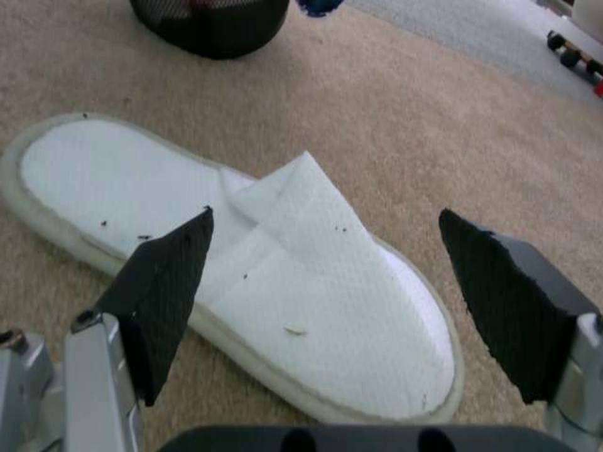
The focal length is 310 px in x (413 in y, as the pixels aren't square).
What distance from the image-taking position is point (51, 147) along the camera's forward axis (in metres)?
0.174

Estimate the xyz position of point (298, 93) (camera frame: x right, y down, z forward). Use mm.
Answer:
(-4, -109, 342)

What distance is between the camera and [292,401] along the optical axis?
157 mm

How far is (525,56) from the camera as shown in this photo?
3.403ft

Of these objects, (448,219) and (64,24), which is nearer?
(448,219)

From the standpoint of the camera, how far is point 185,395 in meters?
0.148

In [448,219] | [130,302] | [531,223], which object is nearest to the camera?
[130,302]

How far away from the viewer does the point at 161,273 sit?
0.084 meters

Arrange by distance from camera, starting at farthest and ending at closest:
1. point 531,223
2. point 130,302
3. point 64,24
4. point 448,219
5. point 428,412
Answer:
point 531,223
point 64,24
point 428,412
point 448,219
point 130,302

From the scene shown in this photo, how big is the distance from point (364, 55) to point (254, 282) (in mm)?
404

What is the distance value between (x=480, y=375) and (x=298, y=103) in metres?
0.251

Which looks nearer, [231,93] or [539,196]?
[231,93]

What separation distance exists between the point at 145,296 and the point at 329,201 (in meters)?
0.120

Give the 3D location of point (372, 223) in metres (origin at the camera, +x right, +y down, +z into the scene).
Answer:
(0.061, 0.000, 0.263)

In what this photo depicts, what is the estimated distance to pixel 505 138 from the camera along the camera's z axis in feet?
1.631

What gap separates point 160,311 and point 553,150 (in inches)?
27.42

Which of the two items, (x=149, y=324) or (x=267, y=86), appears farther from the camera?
(x=267, y=86)

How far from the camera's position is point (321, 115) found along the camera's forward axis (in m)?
0.335

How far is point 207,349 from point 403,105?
0.371 meters

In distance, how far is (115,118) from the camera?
23.2 cm

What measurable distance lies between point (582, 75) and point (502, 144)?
1.180 m

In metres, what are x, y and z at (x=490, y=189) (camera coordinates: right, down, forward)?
(0.232, -0.030, 0.373)

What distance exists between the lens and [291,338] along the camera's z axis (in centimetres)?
16.3
